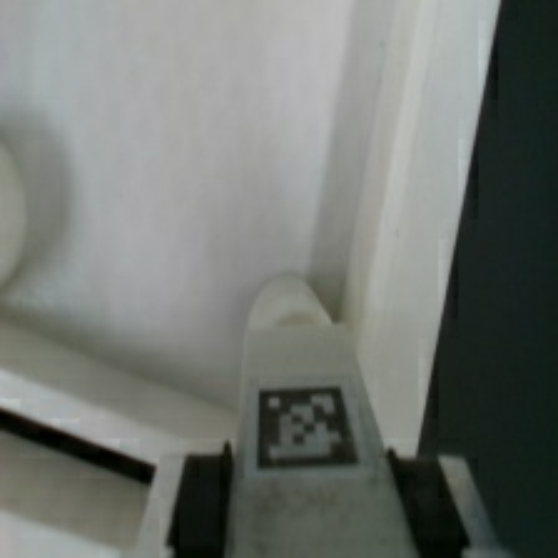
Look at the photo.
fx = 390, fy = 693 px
Which lies at the greater depth: the spot at pixel (x=245, y=272) or the spot at pixel (x=439, y=88)?
the spot at pixel (x=245, y=272)
Which lies at the greater depth: the spot at pixel (x=70, y=118) or the spot at pixel (x=491, y=262)?
the spot at pixel (x=491, y=262)
Which lies at the greater depth: the spot at pixel (x=168, y=123) or the spot at pixel (x=511, y=494)?
the spot at pixel (x=511, y=494)
Estimate the camera's range to the spot at pixel (x=519, y=66). Use inches.
approximately 6.3 in
Give me the direct distance from the spot at pixel (x=439, y=88) to the spot at pixel (x=491, y=262). Use inches.
approximately 2.4 in
Estimate the true distance between the spot at pixel (x=519, y=66) and the spot at pixel (x=70, y=118). Use inches.
approximately 6.8 in
Distance from the spot at pixel (x=168, y=123) to the spot at pixel (x=511, y=494) (inches)?
approximately 6.7 in
